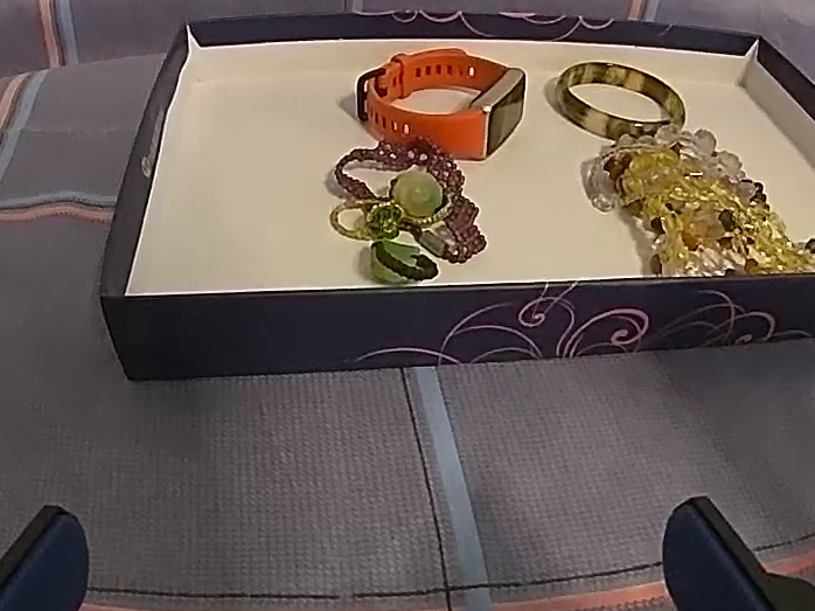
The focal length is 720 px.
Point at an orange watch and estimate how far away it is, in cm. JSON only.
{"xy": [486, 120], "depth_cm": 25.9}
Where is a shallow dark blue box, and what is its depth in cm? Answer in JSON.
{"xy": [168, 337], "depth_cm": 18.3}
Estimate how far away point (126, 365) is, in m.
0.188
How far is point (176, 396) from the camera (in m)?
0.190
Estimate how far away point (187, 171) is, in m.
0.262
